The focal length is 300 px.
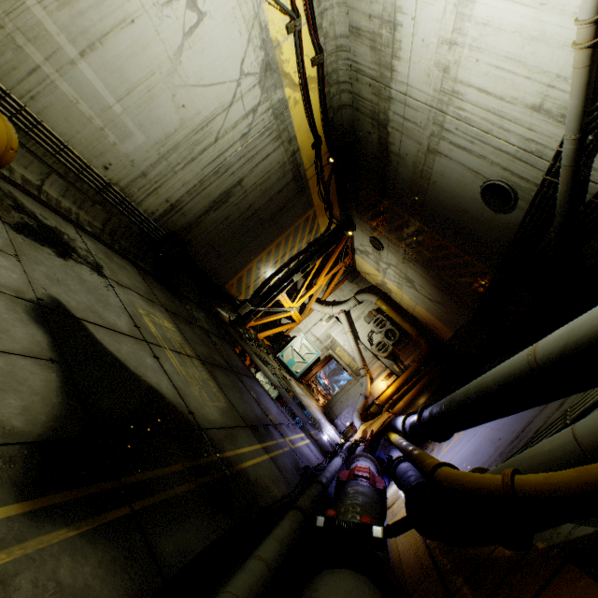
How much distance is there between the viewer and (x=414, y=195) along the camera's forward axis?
914cm

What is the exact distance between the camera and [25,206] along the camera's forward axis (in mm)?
4312

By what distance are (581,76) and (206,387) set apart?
701 cm

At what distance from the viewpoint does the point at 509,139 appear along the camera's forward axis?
5.76 m

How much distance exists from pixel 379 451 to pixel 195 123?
33.6ft

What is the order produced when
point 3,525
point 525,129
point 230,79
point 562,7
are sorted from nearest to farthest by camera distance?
point 3,525 < point 562,7 < point 525,129 < point 230,79

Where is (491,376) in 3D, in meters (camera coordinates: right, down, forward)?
(2.14, 0.86, 3.32)

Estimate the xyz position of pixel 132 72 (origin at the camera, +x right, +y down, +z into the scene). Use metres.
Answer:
(-2.82, -3.84, 5.06)

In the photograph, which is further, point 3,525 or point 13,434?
point 13,434

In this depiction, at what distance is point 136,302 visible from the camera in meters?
5.08

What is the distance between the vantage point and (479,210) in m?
7.58

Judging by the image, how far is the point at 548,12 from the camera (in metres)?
4.14

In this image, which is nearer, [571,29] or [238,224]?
[571,29]

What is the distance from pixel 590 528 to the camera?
249cm

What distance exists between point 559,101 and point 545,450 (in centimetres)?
541

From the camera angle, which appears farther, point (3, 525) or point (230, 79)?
point (230, 79)

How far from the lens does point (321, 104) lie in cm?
810

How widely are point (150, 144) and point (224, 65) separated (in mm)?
2140

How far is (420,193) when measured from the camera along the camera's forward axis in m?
8.88

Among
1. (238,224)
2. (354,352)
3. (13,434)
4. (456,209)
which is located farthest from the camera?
(354,352)

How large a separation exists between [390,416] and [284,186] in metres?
9.31

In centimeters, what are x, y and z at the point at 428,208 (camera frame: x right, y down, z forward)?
(393, -274, 907)

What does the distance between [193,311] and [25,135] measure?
4817 millimetres
